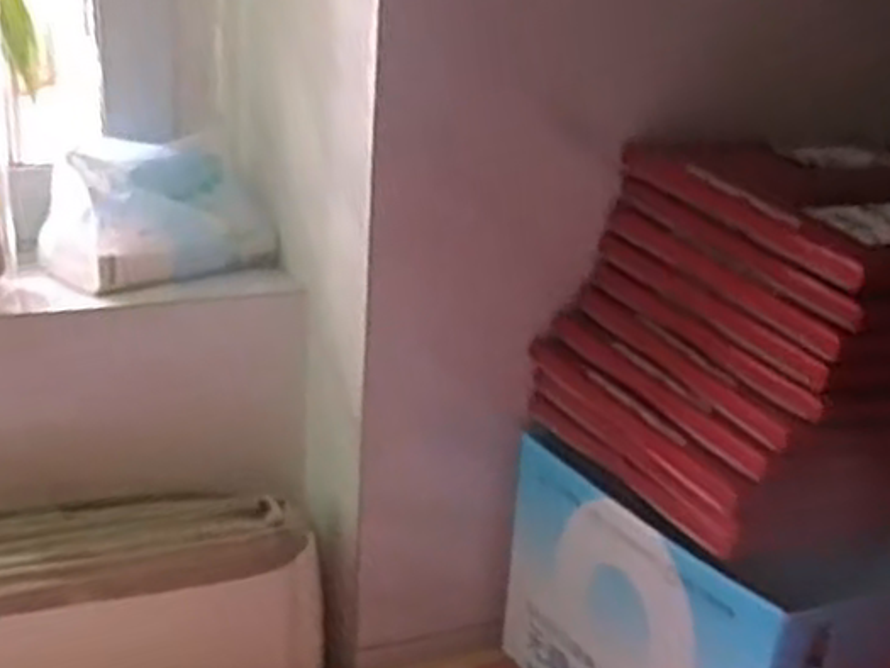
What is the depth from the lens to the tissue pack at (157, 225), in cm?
77.2
